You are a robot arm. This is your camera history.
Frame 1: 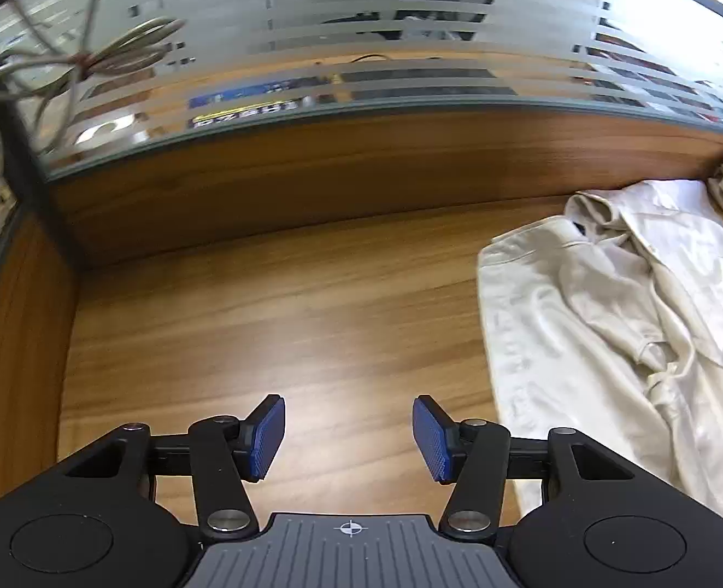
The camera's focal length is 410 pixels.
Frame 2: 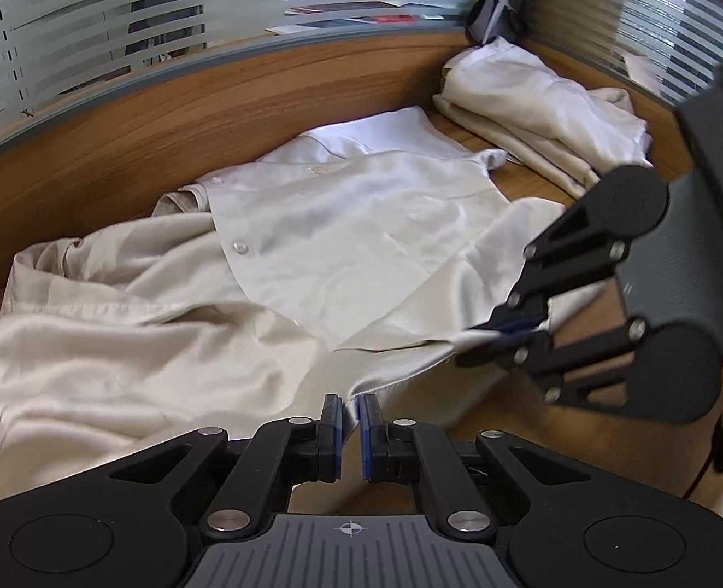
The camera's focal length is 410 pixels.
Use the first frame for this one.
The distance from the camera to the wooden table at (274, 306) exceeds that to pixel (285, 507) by 11 centimeters.
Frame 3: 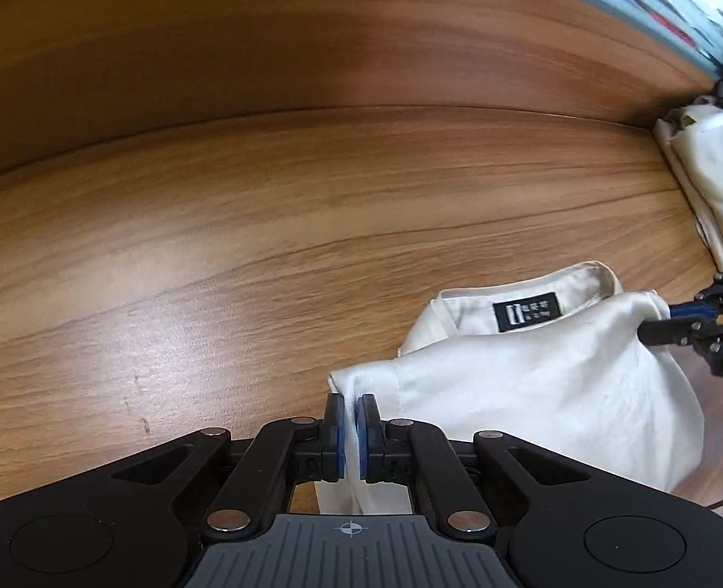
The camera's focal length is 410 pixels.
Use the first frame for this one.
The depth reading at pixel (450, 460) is 9 centimeters.
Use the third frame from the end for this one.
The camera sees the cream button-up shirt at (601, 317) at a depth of 36 centimeters.
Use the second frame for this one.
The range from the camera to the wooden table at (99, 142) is 30 centimeters.
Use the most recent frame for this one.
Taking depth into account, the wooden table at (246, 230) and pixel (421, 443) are 14 centimeters apart.
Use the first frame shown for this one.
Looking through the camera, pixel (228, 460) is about 8 centimeters away.
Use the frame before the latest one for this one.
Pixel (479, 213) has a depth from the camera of 40 centimeters.
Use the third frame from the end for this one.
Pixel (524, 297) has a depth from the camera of 39 centimeters.
